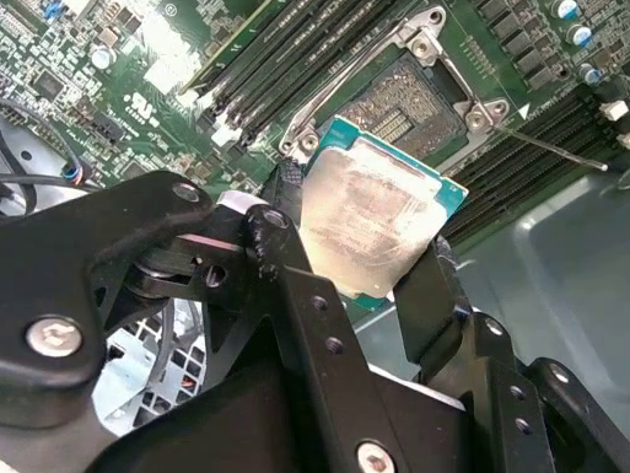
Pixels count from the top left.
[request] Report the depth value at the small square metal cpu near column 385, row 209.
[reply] 5.5 in
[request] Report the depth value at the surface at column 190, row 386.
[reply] 12.8 in
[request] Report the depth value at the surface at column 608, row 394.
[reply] 7.0 in
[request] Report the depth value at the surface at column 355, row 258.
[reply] 5.9 in
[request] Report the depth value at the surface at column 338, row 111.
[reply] 9.6 in
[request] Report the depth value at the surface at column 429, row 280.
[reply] 5.5 in
